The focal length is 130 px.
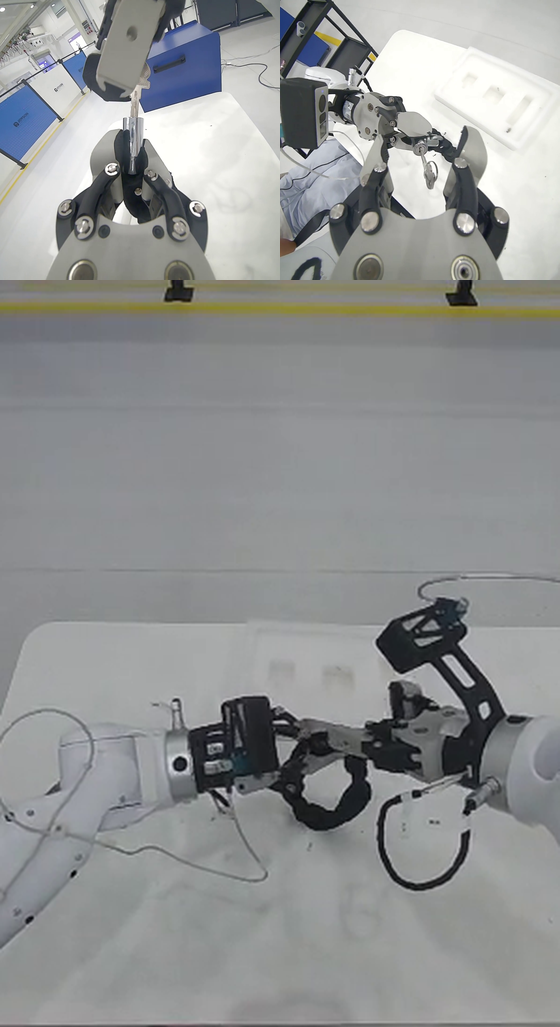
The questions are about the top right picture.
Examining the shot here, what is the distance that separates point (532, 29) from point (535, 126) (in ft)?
4.19

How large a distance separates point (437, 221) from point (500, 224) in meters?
0.04

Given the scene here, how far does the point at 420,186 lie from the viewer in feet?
1.43

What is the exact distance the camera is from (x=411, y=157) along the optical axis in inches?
18.10

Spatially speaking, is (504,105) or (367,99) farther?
(504,105)

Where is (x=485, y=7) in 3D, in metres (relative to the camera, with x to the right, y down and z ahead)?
(0.656, -1.322, 1.102)

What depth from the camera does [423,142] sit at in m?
0.17

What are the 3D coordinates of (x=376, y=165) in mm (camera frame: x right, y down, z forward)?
(-33, 19, 96)

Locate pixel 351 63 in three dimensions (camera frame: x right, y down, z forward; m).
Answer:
(-0.552, -0.605, 0.968)

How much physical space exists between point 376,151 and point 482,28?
1.58m

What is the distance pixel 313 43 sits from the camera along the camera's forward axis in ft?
5.06

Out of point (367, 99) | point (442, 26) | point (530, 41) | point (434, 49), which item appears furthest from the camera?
point (442, 26)

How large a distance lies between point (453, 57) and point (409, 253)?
56.0 cm

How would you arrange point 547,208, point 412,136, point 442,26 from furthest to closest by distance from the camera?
point 442,26 > point 547,208 > point 412,136

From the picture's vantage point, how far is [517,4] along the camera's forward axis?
39.00 inches

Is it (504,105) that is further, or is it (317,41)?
(317,41)

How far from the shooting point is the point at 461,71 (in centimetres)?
41.0

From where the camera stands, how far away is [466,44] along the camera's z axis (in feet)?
3.69

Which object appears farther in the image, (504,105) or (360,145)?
(360,145)

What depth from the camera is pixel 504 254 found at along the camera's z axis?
33.1cm

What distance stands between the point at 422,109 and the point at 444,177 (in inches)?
9.97

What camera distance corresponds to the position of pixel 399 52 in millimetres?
549

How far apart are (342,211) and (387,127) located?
148 mm
